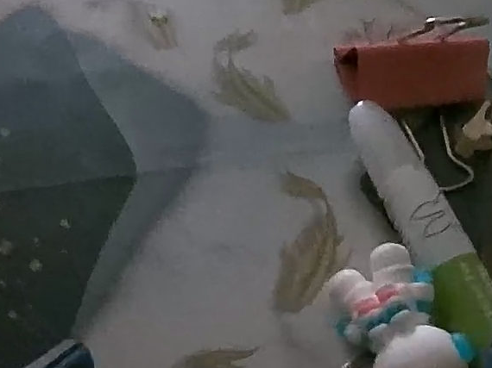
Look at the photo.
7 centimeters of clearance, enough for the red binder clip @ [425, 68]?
yes

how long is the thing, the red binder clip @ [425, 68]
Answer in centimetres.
about 5.6 centimeters

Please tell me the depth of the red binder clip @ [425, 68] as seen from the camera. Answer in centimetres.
about 22.0 centimeters

